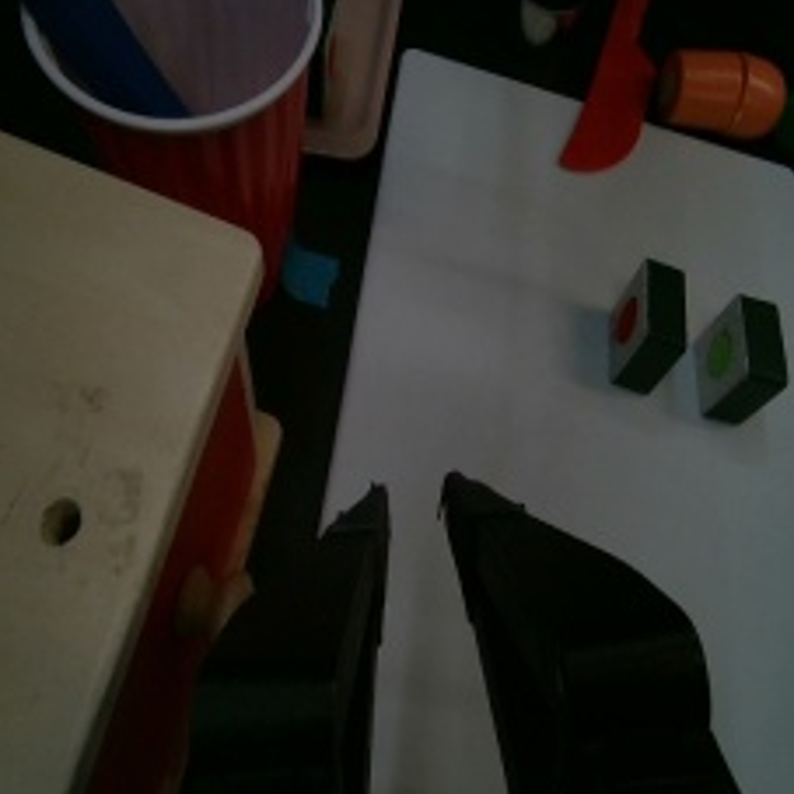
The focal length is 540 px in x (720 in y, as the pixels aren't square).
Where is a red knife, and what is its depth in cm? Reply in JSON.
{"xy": [610, 124], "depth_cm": 33.7}
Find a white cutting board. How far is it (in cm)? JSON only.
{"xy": [494, 271], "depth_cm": 28.8}
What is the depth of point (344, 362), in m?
0.262
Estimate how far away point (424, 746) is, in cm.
21.0
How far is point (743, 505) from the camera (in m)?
0.263
